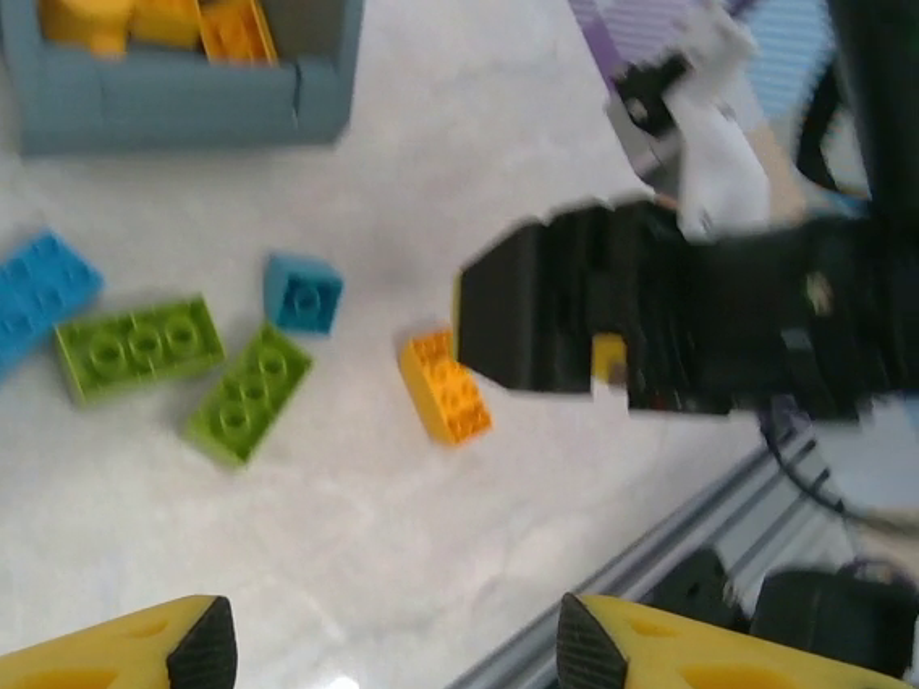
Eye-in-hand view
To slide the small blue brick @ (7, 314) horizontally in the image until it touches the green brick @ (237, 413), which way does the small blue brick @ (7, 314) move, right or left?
right
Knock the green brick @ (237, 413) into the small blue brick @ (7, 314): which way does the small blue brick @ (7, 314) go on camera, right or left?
left
